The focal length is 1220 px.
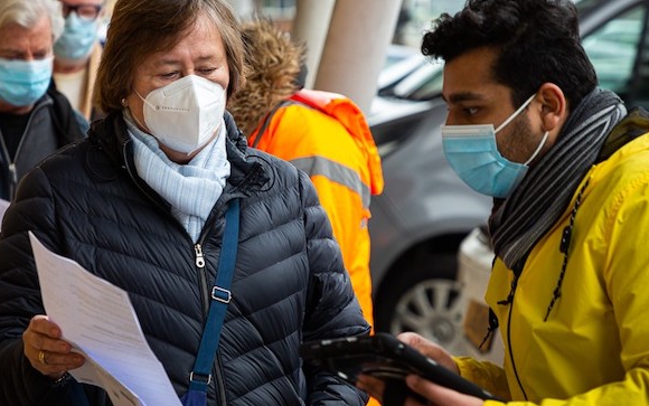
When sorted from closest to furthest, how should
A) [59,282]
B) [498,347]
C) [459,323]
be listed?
[59,282] → [498,347] → [459,323]

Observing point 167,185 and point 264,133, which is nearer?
point 167,185

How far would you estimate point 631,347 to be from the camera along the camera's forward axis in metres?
2.07

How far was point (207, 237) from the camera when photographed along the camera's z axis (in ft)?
7.94

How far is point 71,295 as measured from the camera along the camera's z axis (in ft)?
6.79

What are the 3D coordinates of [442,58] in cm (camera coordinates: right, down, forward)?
(25, -30, 256)

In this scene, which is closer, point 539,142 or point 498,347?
point 539,142

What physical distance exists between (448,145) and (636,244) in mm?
611

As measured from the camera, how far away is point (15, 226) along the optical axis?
2.41 meters

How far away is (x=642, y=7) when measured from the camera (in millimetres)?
7265

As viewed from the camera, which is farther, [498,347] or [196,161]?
[498,347]

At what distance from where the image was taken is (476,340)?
530 cm

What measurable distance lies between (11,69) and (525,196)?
84.7 inches

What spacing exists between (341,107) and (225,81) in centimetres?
100

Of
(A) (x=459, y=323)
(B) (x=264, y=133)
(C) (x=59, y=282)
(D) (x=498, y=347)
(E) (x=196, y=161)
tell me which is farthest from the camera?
(A) (x=459, y=323)

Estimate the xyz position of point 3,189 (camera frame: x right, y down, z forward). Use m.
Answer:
(-1.02, -0.04, 3.83)

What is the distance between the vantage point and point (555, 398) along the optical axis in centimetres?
223

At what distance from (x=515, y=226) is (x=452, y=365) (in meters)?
0.36

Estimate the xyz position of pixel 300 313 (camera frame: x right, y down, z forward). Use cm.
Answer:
(-5, 23, 256)

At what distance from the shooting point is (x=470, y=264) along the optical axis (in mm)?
5800

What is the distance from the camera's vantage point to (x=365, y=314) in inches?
138

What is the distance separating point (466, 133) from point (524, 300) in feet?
1.28

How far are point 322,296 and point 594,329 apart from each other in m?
0.69
